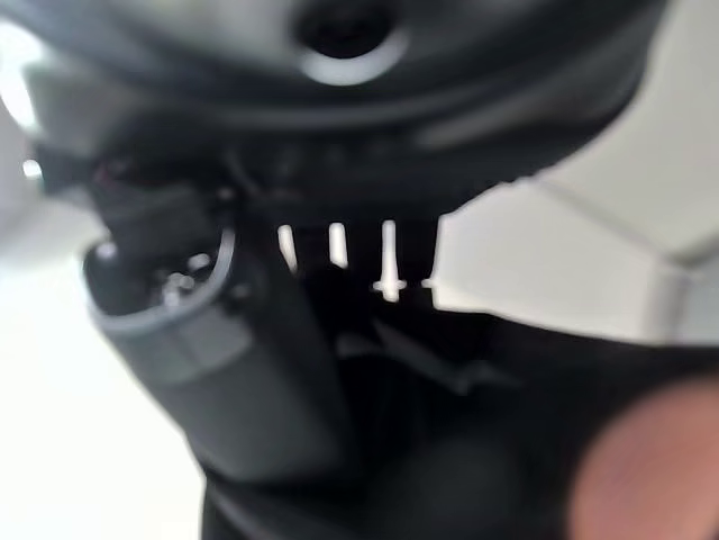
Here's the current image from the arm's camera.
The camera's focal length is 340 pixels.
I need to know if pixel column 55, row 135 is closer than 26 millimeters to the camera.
no
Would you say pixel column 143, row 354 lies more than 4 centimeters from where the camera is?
yes
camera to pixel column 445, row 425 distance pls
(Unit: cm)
approx. 9.6 centimeters
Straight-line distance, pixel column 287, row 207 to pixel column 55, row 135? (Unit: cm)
approx. 3.6 centimeters
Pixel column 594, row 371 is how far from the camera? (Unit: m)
approx. 0.098 meters
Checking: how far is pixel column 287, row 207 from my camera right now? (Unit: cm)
approx. 6.8 centimeters
